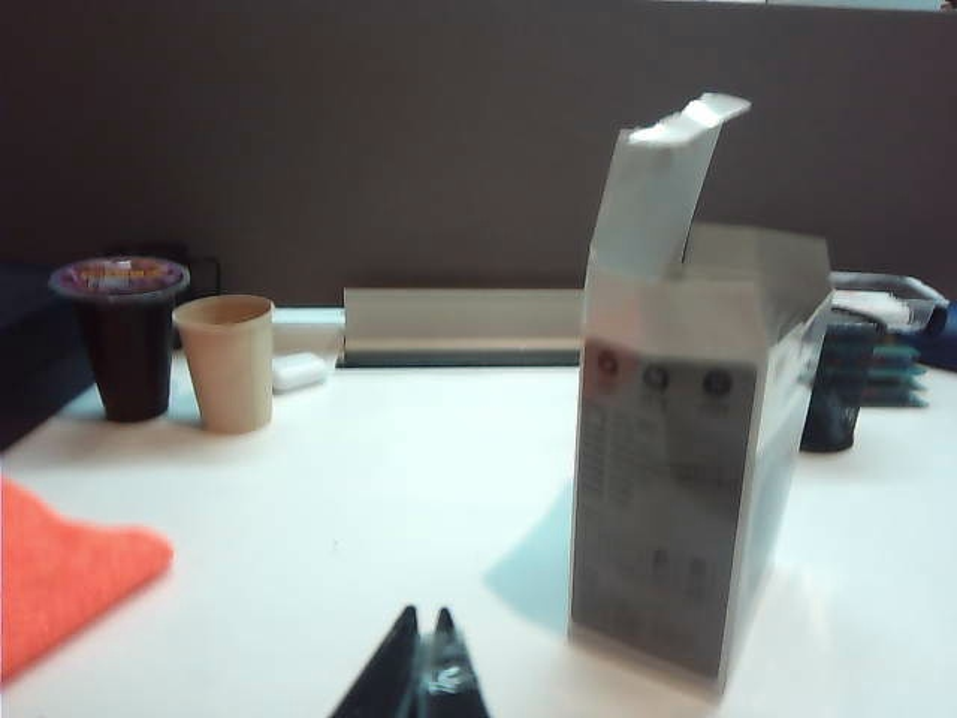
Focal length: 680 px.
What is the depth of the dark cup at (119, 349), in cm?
54.9
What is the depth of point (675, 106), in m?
0.714
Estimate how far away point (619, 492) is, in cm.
30.2
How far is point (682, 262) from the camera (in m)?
0.382
